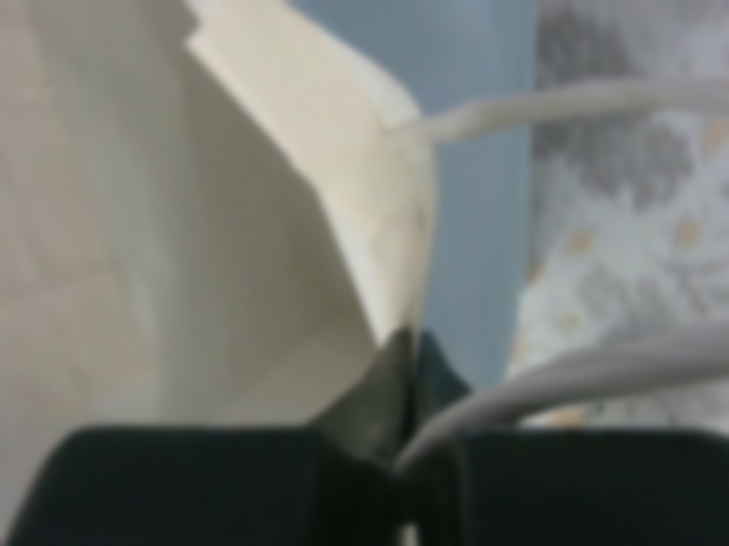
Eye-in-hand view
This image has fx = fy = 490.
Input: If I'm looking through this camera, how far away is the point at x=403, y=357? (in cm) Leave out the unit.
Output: 11.6
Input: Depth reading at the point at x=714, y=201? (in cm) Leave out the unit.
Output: 26.4
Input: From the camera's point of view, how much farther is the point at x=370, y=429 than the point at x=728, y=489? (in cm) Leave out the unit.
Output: 4.8
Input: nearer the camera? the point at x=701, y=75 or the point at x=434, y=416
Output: point at x=434, y=416
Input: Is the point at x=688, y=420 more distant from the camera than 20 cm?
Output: yes
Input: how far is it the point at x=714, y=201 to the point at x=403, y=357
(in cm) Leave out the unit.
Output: 25.1
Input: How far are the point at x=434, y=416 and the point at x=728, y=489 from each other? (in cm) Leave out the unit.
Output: 5.5
